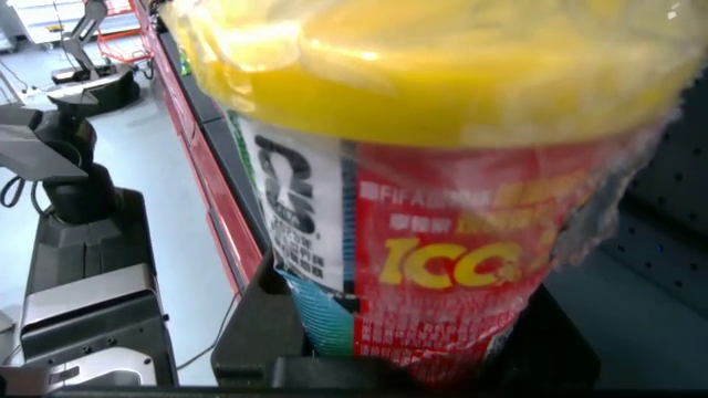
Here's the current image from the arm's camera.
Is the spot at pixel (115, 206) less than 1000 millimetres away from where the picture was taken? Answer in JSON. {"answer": true}
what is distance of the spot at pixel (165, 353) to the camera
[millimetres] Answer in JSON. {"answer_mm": 414}
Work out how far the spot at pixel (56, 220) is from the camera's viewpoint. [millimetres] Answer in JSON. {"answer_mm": 516}
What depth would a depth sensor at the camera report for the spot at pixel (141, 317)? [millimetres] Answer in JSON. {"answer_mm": 434}
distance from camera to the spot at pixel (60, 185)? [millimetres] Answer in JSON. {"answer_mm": 470}
